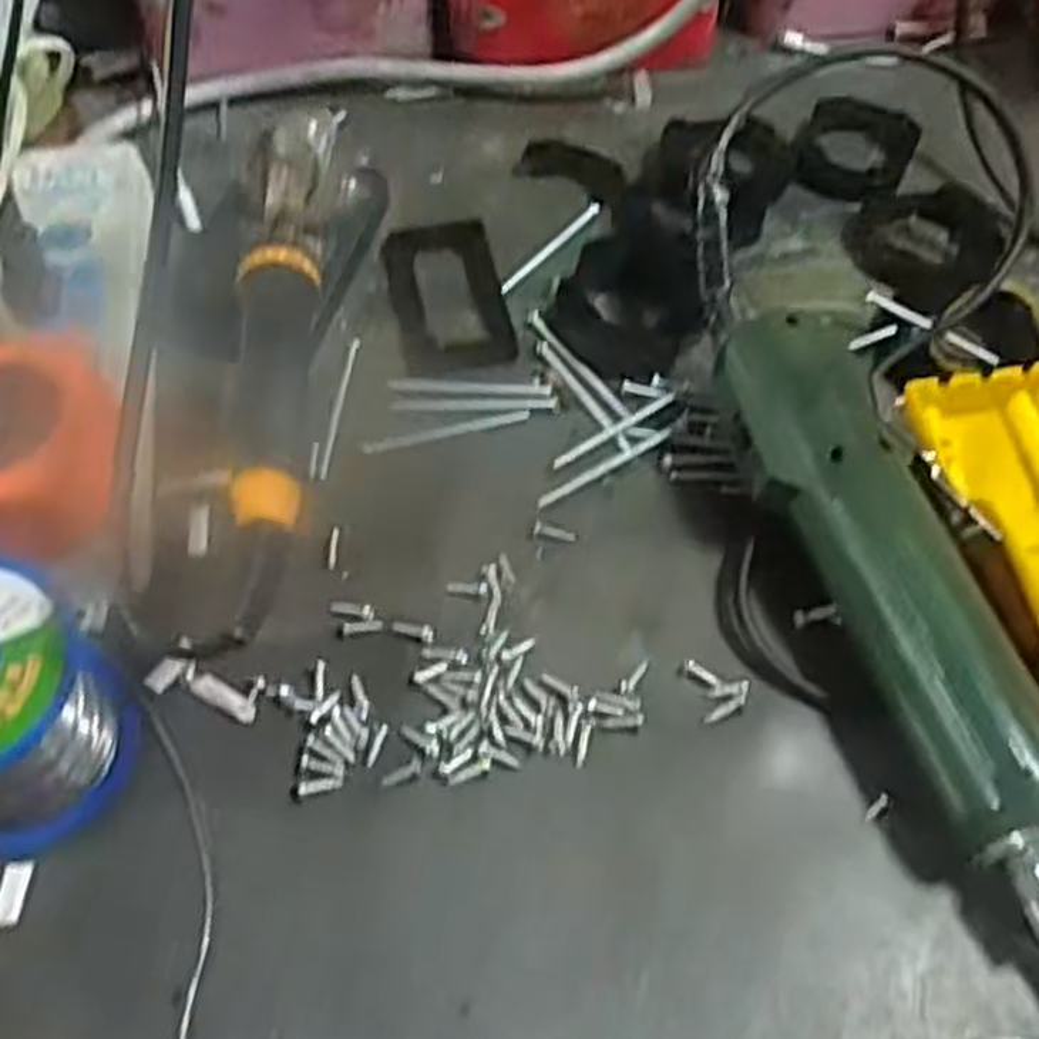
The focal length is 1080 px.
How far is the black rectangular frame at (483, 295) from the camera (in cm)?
43.7
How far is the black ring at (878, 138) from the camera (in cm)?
47.9
